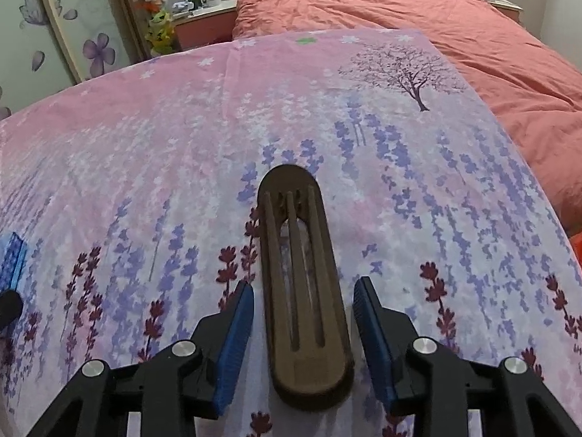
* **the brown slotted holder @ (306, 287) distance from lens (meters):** 0.120
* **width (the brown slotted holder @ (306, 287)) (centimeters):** 3.1
